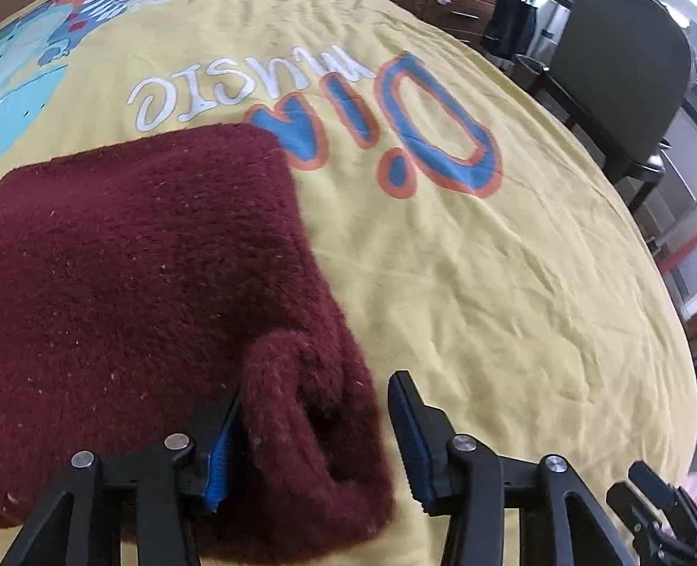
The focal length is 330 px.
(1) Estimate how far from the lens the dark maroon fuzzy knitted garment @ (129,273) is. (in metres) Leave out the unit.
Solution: 0.12
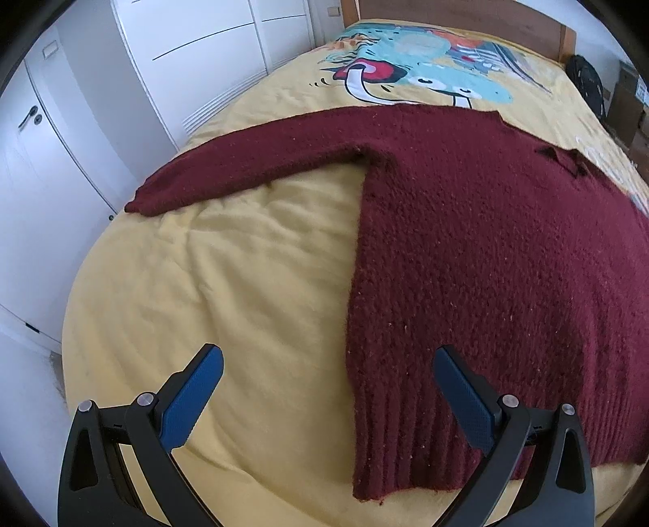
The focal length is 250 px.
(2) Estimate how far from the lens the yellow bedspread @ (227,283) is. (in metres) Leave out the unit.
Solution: 0.21
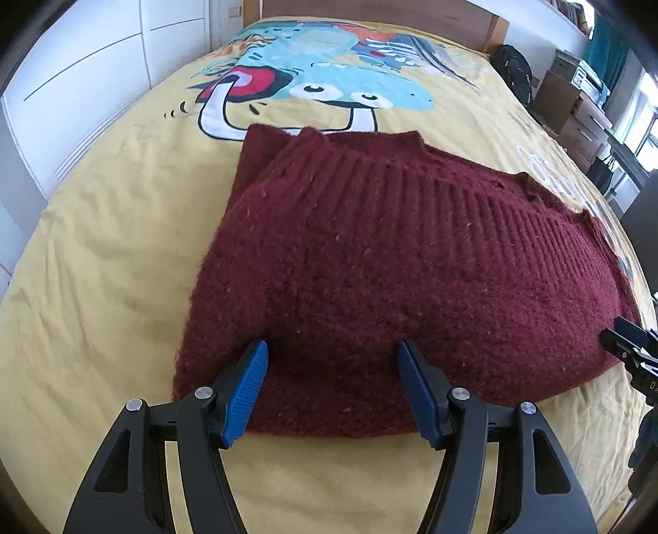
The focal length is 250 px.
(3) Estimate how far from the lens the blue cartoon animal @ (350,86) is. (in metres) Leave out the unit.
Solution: 0.37
